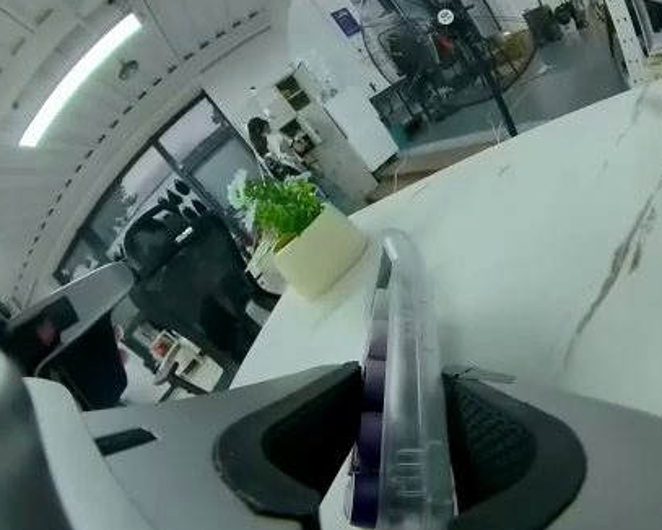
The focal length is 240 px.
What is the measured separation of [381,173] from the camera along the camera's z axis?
291.8 cm

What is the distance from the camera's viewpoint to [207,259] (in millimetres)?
950

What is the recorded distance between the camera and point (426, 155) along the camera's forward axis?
2.263 metres

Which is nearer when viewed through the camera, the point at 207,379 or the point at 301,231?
the point at 301,231

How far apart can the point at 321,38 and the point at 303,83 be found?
966 millimetres

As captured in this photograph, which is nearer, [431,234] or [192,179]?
[431,234]

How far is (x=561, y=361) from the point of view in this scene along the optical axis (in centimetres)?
9.2

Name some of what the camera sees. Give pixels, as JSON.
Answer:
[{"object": "calculator", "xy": [400, 363]}]

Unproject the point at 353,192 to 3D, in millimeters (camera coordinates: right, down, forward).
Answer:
(262, -904, 3002)

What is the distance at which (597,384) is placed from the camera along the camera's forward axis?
7.0cm

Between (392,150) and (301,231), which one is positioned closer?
(301,231)

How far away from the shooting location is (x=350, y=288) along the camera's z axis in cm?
31.8

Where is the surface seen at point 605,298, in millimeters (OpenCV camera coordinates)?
(157, 24, 86)

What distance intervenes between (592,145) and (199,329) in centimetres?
108.8

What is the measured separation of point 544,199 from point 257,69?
3.635 metres

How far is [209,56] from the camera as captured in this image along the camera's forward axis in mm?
2424

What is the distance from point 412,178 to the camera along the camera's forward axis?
88.03 inches

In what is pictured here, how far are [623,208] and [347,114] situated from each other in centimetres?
310.0
